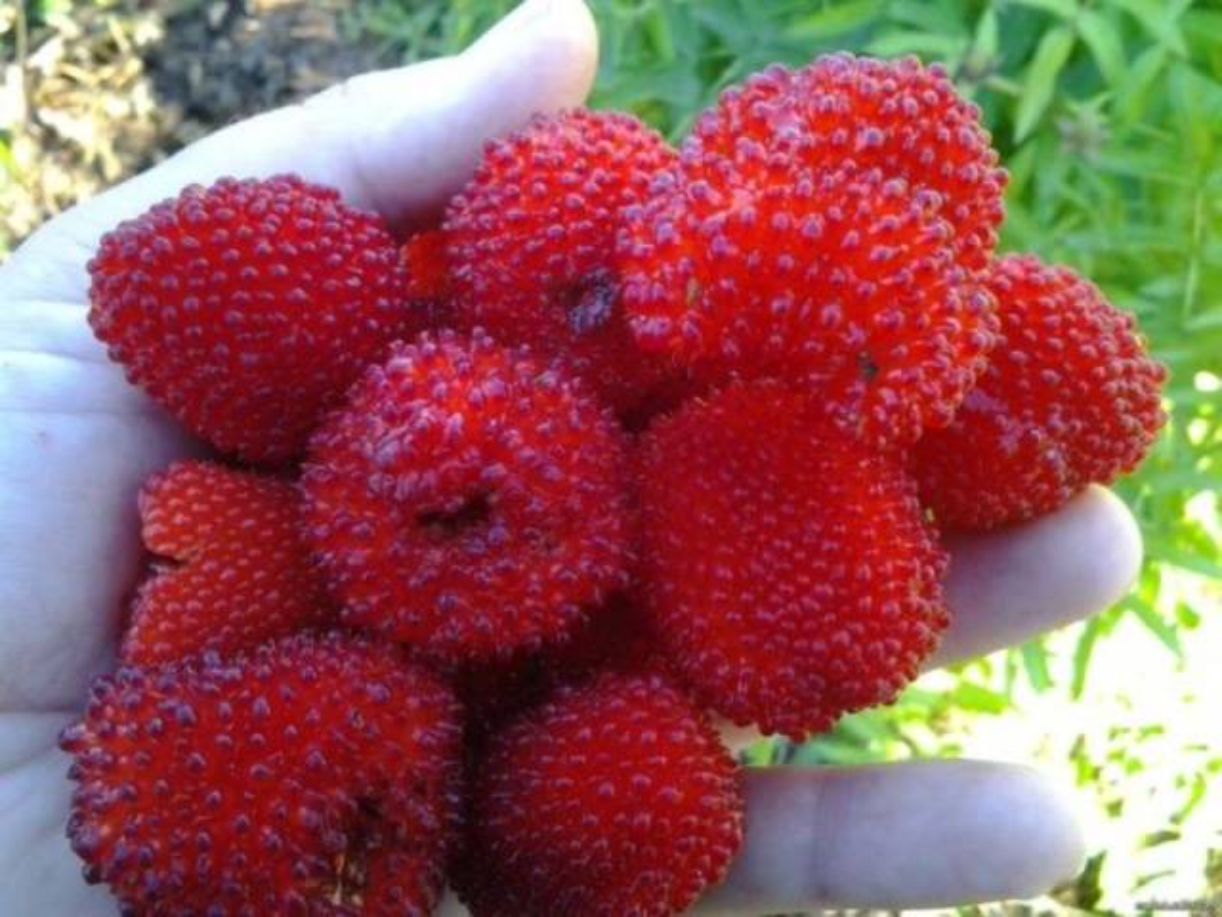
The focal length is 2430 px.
Tell me how far into the scene the spot at pixel 510,407 sits, measured from the camera. [centimeters] A rough figure will do. Answer in JSON.
Answer: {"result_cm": 26}
What's the as-the-crow-flies distance from the spot at pixel 946,142 to the spot at pixel 510,407? [centimeters] A rough figure will do. Answer in JSON.
Answer: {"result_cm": 6}
Need depth of the spot at pixel 195,344 from the camera. [centimeters] A rough figure will do. Answer in JSON.
Answer: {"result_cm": 27}
Report the depth value at the spot at pixel 946,142. [centimeters] A rough figure will do. Answer in JSON.
Answer: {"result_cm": 27}
Check: the strawberry raspberry at pixel 825,245 nearer than 10 centimetres to camera? Answer in JSON.
Answer: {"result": false}
How far back from the lens is the spot at pixel 254,348? [centimeters] A rough figure will do. Answer in JSON.
Answer: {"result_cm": 27}
